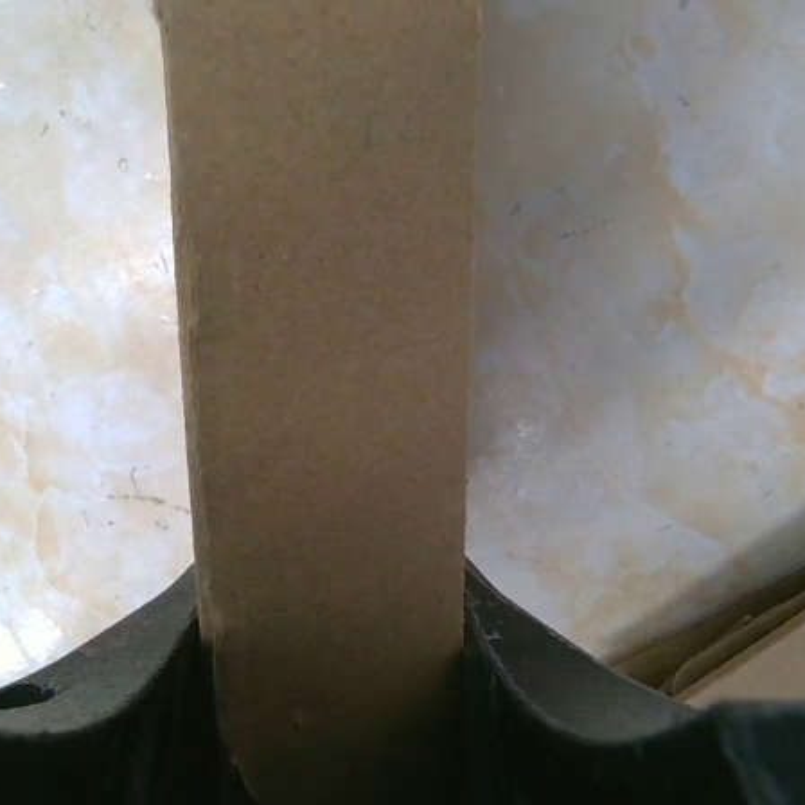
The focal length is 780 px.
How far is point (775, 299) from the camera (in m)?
0.201
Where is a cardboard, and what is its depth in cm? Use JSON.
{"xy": [318, 85], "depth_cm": 7.0}
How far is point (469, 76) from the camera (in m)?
0.072
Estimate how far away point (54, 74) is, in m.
0.201
